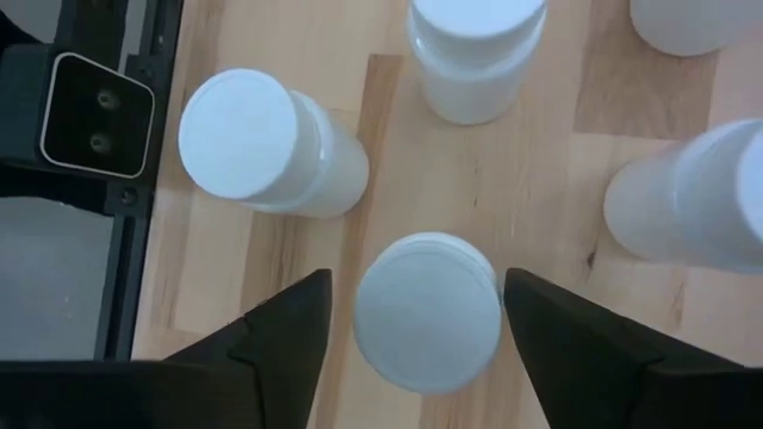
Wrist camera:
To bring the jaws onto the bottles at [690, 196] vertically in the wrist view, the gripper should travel 2.8 cm up.
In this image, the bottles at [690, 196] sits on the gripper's right.
